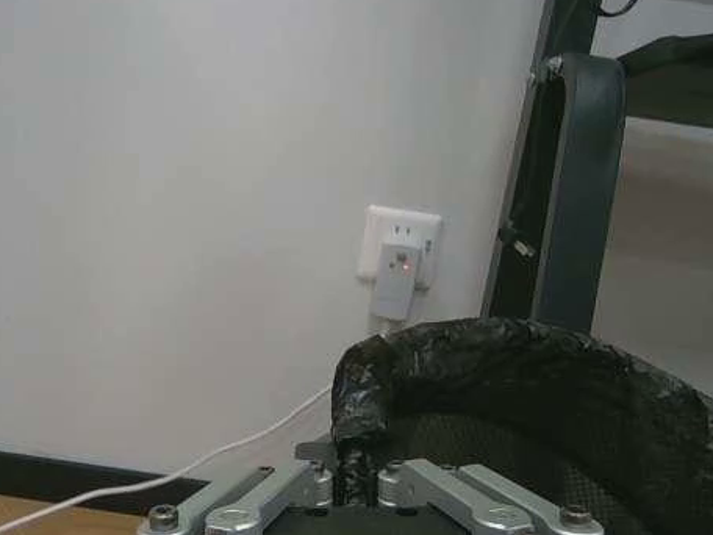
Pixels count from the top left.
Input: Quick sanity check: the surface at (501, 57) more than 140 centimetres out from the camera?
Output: no
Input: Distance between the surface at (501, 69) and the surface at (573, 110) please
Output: around 25.0 centimetres
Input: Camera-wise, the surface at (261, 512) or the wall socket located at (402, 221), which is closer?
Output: the surface at (261, 512)
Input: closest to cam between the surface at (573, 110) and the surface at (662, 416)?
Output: the surface at (662, 416)
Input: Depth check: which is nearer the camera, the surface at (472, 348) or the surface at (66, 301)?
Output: the surface at (472, 348)
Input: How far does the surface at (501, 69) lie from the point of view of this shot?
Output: around 69.3 centimetres
